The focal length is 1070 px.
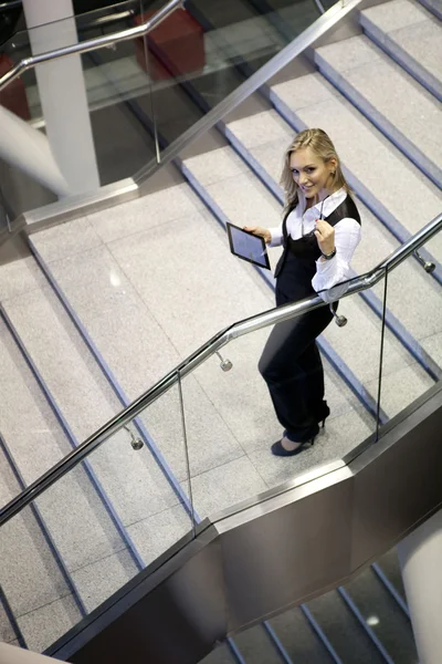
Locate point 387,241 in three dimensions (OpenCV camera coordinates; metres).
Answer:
(0.95, -0.51, 6.12)

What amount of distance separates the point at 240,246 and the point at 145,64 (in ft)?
7.71

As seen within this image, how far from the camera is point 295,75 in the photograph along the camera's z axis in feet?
23.0

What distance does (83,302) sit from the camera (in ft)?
21.4

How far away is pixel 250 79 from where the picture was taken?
22.7ft

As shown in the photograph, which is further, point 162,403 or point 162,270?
point 162,270

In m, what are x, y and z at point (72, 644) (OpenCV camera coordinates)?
(-0.75, 1.57, 5.40)

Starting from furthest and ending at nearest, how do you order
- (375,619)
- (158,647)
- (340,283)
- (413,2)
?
1. (375,619)
2. (413,2)
3. (158,647)
4. (340,283)

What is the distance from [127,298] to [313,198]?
6.98ft

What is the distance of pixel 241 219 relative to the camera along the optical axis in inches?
261

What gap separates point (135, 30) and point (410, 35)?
68.0 inches

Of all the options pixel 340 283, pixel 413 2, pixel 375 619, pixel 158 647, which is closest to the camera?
pixel 340 283

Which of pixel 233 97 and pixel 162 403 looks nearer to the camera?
pixel 162 403

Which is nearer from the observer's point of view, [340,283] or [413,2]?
[340,283]

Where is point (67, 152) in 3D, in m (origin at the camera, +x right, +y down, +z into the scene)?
(-0.99, -1.16, 6.92)

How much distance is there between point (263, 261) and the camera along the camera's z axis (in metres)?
4.72

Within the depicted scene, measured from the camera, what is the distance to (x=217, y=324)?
622 centimetres

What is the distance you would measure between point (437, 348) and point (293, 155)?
147cm

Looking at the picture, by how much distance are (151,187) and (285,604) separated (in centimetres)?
282

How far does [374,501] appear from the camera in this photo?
19.2ft

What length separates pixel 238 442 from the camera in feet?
17.0

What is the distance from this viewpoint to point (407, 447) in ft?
18.6

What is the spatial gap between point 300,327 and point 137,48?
2558 millimetres
